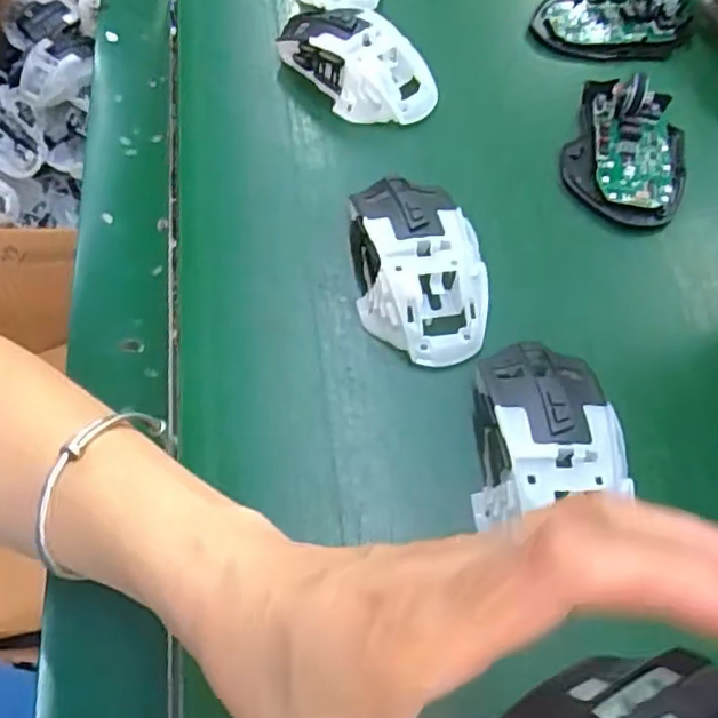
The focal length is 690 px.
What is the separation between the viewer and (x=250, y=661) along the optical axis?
0.188 metres

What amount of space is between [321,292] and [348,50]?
0.165 m

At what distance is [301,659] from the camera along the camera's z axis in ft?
0.575

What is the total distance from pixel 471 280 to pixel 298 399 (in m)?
0.105

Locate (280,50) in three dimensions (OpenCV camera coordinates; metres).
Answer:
(-0.052, -0.205, 0.452)

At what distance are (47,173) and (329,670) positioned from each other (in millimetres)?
855

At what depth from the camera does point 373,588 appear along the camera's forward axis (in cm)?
17.2

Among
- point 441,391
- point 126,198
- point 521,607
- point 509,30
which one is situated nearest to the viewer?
point 521,607

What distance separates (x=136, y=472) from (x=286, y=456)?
0.096 m

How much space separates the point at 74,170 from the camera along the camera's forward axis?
83.7 cm

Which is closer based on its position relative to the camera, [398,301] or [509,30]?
[398,301]

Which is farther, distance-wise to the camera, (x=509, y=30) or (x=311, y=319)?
(x=509, y=30)

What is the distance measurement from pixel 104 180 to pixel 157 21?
0.144 meters

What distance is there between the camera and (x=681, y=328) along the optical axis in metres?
0.525

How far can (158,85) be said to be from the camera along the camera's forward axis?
1.445ft

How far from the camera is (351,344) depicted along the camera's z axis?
1.158ft

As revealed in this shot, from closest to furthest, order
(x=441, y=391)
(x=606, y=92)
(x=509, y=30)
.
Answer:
1. (x=441, y=391)
2. (x=606, y=92)
3. (x=509, y=30)

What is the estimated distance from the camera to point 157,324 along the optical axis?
348mm

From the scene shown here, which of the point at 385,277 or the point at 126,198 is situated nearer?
the point at 385,277

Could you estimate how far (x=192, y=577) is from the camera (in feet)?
0.668

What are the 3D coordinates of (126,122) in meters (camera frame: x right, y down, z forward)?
(-0.144, -0.146, 0.421)

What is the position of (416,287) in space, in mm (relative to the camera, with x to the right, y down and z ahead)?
(29, -36, 341)

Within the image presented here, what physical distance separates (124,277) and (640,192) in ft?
0.976
